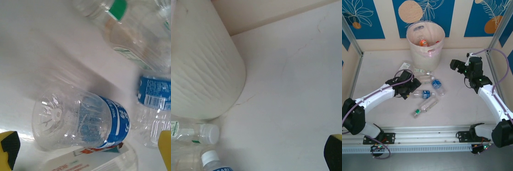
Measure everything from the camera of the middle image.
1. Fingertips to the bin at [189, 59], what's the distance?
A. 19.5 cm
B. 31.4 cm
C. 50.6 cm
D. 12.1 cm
A
